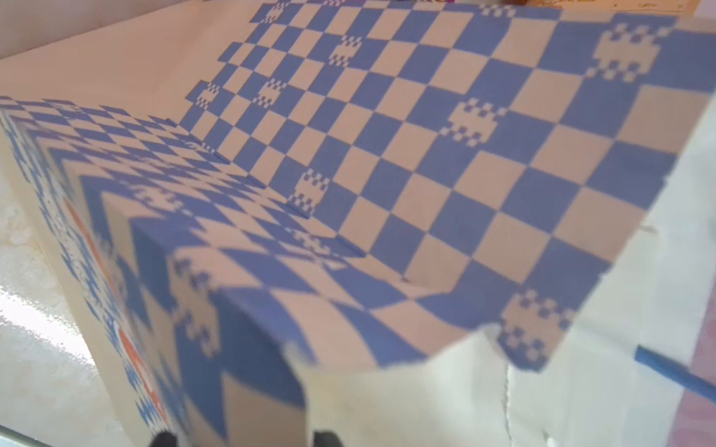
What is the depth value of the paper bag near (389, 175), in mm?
139mm.
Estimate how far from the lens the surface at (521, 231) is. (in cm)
11.6cm.
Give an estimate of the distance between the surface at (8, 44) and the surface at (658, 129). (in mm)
285mm.
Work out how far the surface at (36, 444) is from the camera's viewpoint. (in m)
0.315m.
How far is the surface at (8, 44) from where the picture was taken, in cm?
22.2cm.
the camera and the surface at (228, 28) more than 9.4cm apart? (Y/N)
Y.
